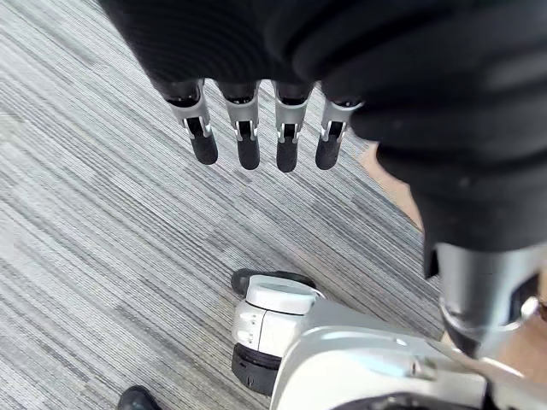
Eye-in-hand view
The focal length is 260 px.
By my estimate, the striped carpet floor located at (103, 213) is 558 mm from the camera.
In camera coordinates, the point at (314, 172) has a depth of 653 mm.
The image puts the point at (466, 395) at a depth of 121 mm.
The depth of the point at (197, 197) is 597 mm.
